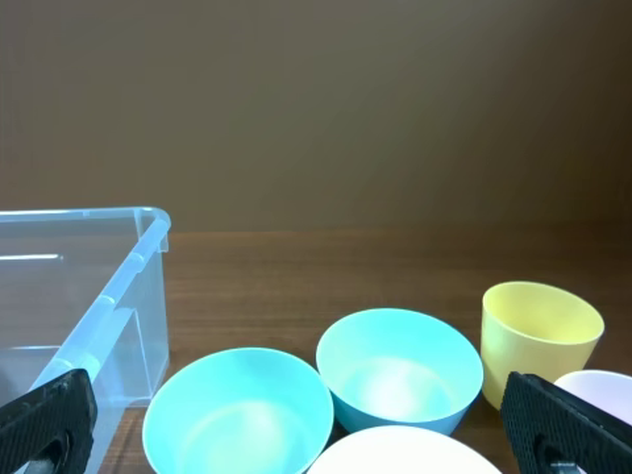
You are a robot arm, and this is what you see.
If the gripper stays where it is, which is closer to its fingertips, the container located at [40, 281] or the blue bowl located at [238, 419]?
The blue bowl.

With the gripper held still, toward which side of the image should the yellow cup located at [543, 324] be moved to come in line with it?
Left.

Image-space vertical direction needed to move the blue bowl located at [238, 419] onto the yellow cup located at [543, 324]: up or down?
Up.

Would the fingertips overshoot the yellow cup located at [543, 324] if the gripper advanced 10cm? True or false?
False.

